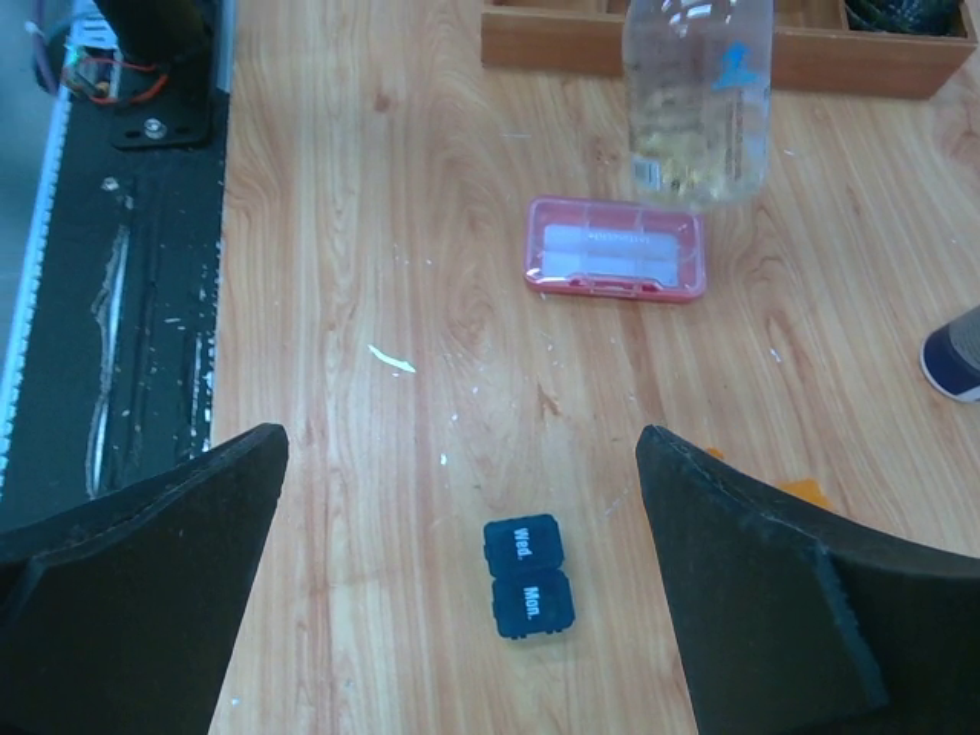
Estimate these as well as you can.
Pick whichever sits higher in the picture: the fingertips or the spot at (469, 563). In the picture, the fingertips appear higher than the spot at (469, 563).
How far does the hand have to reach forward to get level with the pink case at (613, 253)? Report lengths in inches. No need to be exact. 9 in or so.
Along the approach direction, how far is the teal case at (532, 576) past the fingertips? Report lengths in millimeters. The teal case at (532, 576) is 32 mm ahead.
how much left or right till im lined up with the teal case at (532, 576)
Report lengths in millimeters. 30 mm right, approximately.
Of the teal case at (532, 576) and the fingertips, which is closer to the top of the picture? The fingertips are closer to the top edge than the teal case at (532, 576).
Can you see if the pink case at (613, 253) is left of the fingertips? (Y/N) N
